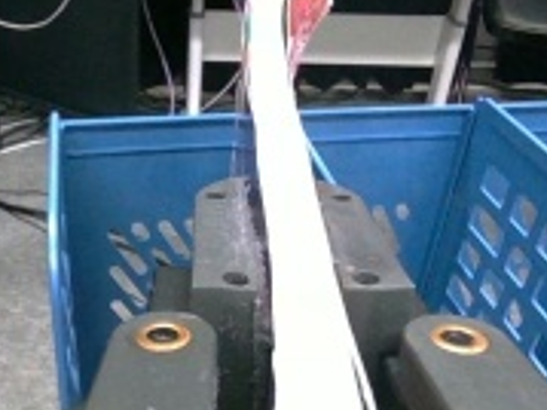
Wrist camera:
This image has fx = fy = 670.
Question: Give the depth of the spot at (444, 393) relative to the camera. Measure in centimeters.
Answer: 6.7

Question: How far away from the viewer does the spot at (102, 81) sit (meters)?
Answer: 1.705

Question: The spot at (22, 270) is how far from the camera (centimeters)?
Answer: 146.9

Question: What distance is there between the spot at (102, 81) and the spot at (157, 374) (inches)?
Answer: 68.1

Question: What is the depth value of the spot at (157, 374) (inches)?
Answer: 2.6

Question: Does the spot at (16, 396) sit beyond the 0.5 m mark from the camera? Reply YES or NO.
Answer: YES

